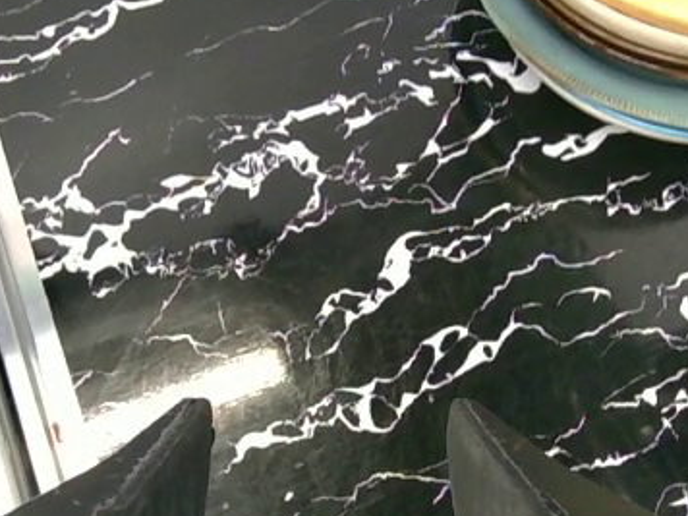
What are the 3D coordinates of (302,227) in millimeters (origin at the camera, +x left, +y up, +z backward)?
(22, 16, -403)

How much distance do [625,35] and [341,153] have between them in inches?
5.97

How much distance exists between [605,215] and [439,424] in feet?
0.474

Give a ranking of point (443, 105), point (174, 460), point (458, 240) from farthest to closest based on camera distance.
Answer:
point (443, 105), point (458, 240), point (174, 460)

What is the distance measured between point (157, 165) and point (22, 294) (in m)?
0.100

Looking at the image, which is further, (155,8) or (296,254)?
(155,8)

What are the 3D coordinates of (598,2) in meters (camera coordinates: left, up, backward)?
(-0.117, 0.117, -0.358)

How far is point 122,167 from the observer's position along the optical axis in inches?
16.35

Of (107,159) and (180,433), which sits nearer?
(180,433)

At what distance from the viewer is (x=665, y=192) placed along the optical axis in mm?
411

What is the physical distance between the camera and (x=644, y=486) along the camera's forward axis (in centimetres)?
35.5

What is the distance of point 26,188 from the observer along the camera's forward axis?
411mm

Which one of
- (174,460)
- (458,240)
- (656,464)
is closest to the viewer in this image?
(174,460)

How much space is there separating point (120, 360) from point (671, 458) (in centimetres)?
27.5

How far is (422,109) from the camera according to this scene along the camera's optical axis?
1.406 feet

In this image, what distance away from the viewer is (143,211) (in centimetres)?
40.6

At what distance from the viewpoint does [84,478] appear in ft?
0.330

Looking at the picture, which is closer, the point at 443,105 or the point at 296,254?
the point at 296,254

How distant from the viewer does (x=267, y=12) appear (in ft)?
1.481

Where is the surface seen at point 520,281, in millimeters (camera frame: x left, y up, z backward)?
(-91, -12, -392)

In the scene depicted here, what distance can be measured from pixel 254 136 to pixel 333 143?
1.73 inches

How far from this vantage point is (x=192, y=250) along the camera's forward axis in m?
0.398

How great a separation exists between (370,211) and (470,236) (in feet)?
0.179
